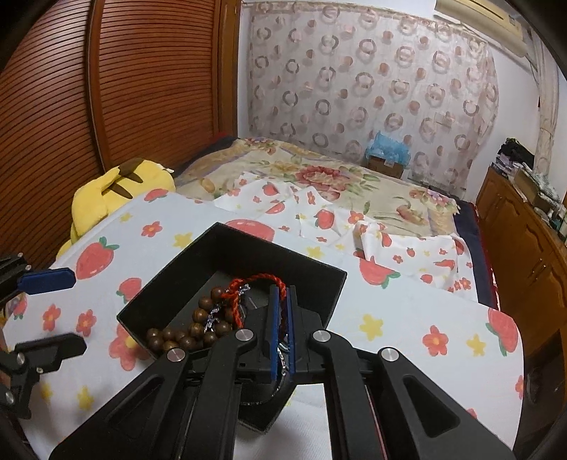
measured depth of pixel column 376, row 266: 24.0 cm
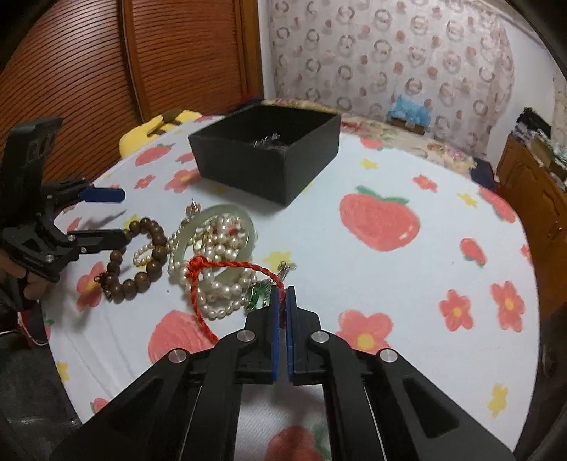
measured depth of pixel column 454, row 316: 11.6 cm
